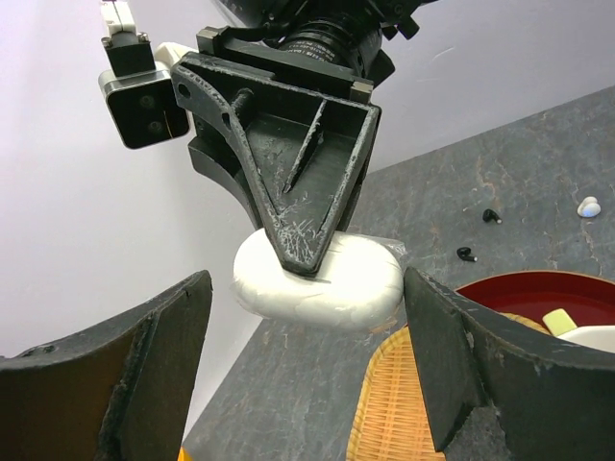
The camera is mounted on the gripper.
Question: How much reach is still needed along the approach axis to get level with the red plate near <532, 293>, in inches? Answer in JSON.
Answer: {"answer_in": 4.8}

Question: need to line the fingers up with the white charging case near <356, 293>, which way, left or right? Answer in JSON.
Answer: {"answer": "right"}

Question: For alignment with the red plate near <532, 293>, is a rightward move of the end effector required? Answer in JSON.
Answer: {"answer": true}

